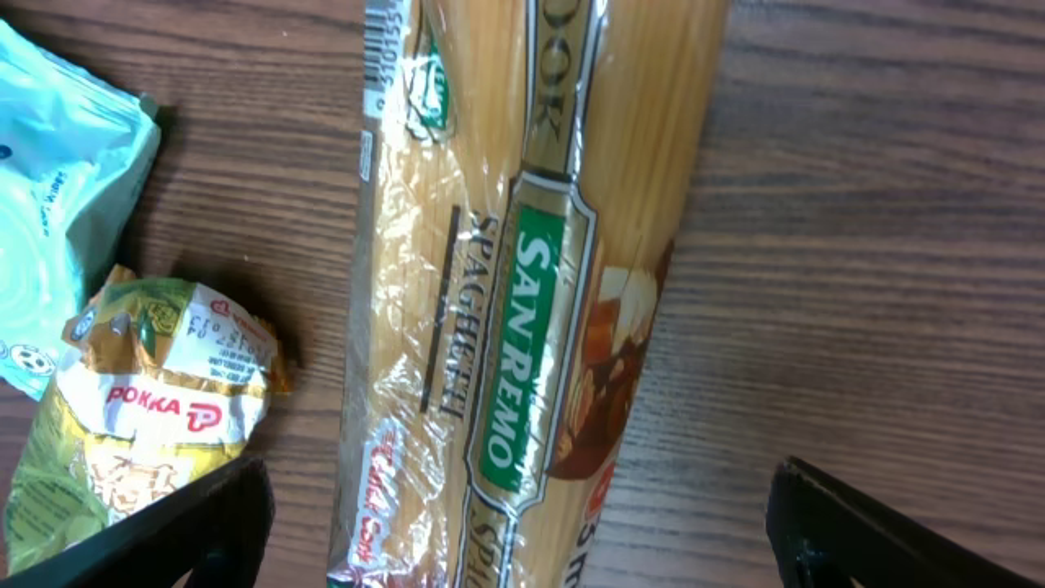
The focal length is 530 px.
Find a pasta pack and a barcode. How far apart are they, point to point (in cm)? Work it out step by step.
Pasta pack: at (534, 98), depth ≈ 10.0 cm
Barcode: at (386, 26), depth ≈ 11.1 cm
Gap across the image ≈ 3.6 cm
Depth gap = 11.1 - 10.0 = 1.1 cm
Total distance = √(gap across the image² + depth gap²) = √(3.6² + 1.1²) = 3.8 cm
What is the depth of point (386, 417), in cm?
13.8
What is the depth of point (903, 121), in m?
0.124
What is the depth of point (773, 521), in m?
0.095
